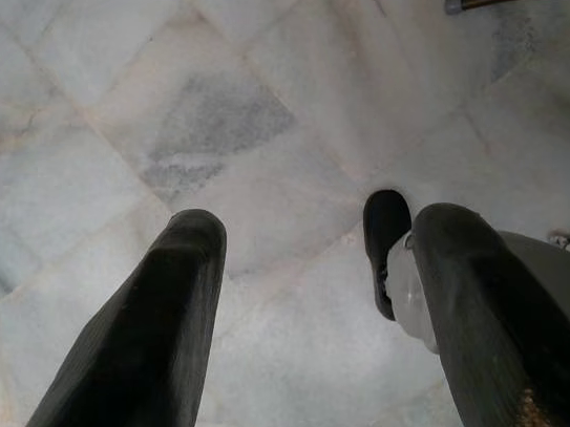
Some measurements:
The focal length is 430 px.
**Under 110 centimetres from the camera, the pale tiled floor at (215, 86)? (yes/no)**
Yes

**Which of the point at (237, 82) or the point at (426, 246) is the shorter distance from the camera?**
point at (426, 246)

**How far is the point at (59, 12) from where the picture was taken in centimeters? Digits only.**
66.8

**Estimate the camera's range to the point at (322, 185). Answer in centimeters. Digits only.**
64.0

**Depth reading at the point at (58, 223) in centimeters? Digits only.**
70.0

